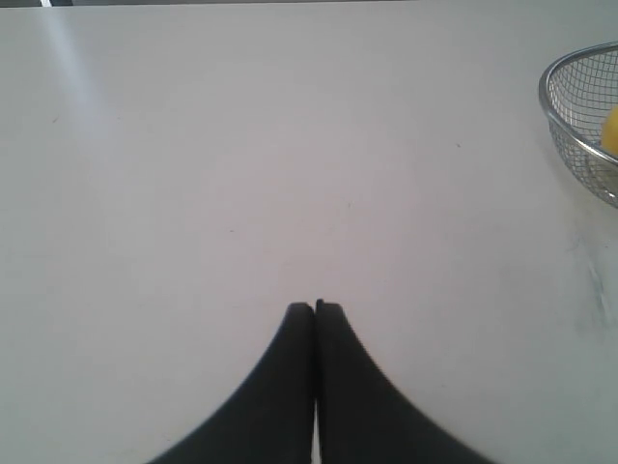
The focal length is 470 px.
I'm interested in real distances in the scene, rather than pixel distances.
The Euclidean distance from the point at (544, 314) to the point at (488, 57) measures 0.34 m.
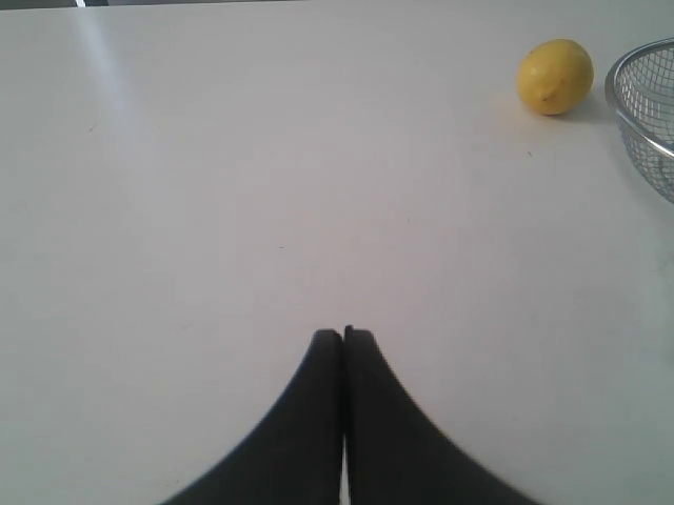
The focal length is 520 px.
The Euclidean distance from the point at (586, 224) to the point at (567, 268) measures 0.04 m.
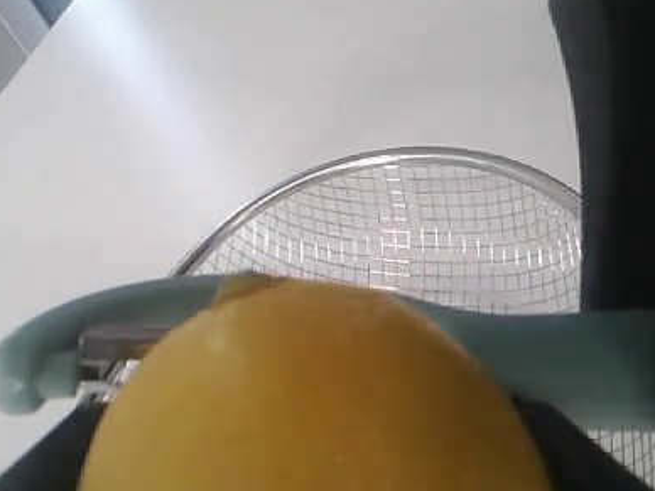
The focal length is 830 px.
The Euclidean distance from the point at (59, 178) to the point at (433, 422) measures 0.47 m.
